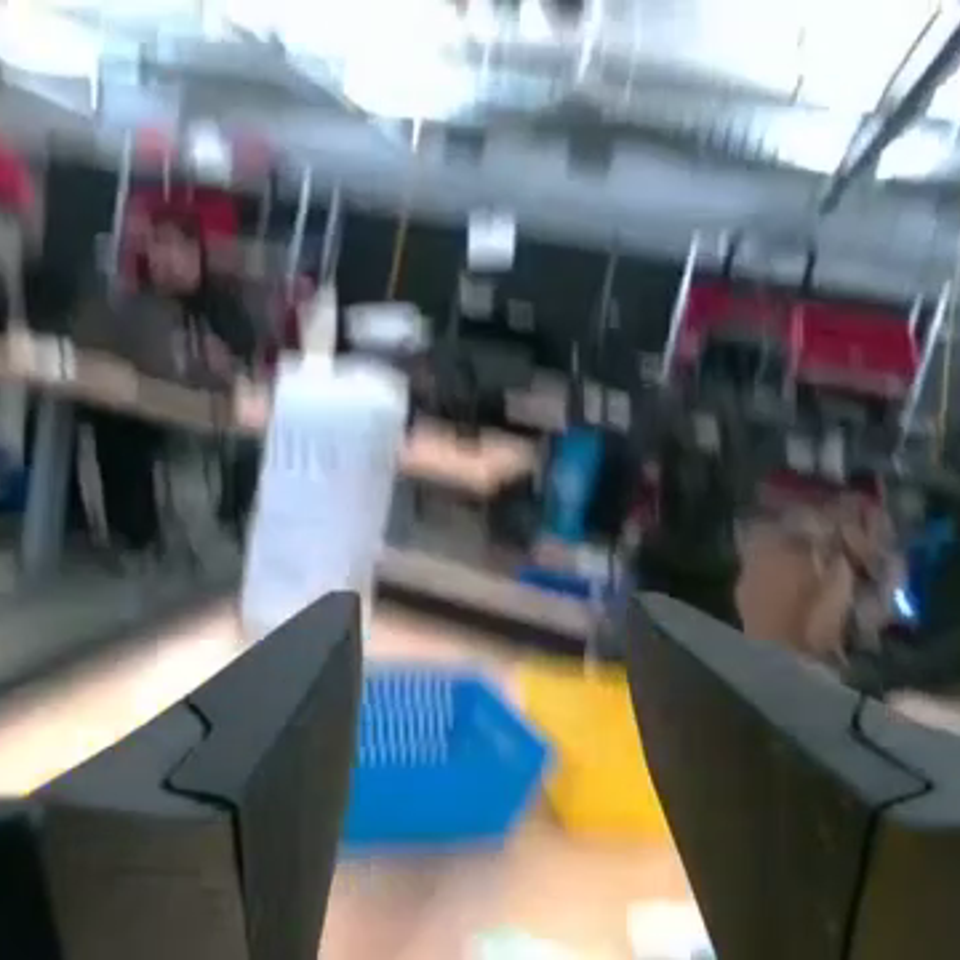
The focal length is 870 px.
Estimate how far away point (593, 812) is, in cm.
50.0
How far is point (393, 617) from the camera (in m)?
0.811
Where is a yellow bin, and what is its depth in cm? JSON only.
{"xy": [577, 702], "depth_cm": 59.8}
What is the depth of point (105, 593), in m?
2.973
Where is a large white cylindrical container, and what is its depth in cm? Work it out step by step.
Pixel: (340, 398)
Endpoints: (259, 490), (387, 513)
Span in pixels = sqrt((387 - 259)**2 + (513 - 490)**2) = 130 px
Real span ~ 10.2 cm
Depth = focal length * real span / span in pixels = 870 * 10.2 / 130 = 68.3 cm
